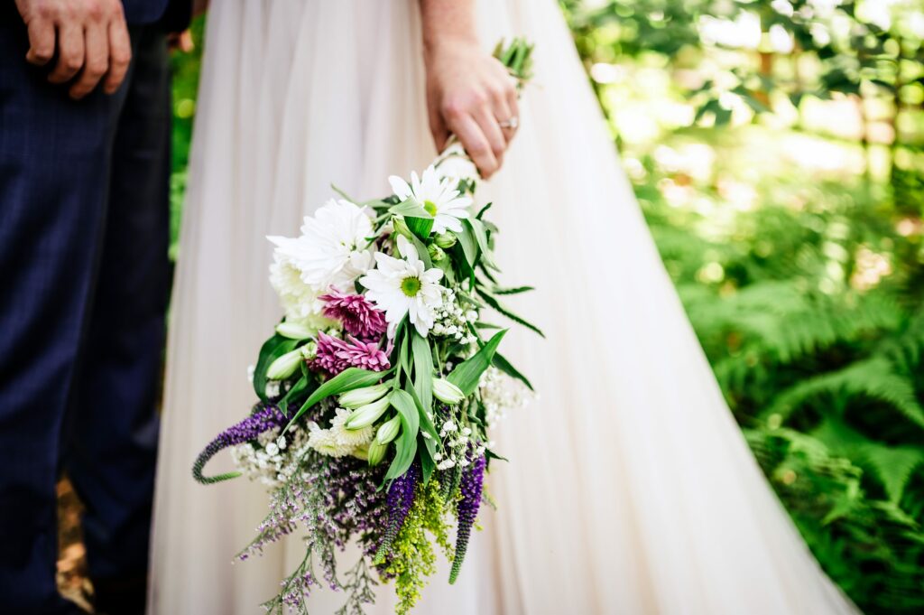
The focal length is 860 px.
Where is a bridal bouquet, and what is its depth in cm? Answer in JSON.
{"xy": [383, 382], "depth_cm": 76.6}
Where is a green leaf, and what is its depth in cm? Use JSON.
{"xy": [340, 386], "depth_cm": 72.4}
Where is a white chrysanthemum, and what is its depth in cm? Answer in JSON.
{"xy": [330, 246], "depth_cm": 77.7}
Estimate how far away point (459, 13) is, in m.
1.03
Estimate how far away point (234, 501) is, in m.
1.13
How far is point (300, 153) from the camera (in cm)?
106.3
